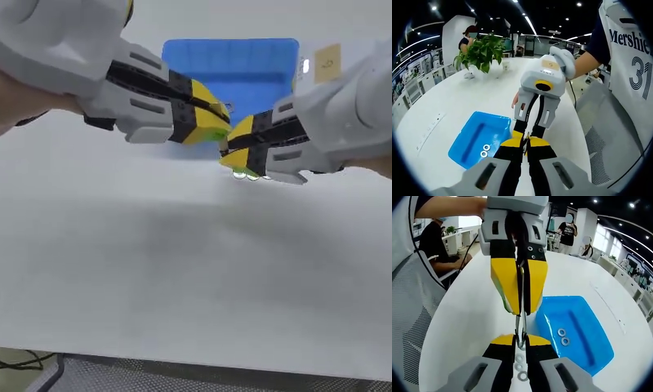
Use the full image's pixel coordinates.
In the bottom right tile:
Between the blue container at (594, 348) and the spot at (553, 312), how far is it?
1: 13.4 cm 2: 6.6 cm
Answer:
1: 13.4 cm
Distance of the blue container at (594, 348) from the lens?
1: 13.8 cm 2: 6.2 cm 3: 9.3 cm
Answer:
1: 13.8 cm
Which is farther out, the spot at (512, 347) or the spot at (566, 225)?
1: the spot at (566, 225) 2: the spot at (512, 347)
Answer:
1: the spot at (566, 225)
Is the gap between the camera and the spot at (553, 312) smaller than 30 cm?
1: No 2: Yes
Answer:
2: Yes
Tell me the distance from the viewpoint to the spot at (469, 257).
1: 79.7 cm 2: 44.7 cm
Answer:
1: 79.7 cm
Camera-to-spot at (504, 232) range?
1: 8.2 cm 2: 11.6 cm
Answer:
1: 8.2 cm
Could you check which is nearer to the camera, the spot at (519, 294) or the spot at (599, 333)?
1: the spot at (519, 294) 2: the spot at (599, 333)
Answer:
1: the spot at (519, 294)
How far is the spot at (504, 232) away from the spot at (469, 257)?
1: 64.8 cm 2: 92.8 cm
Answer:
2: 92.8 cm
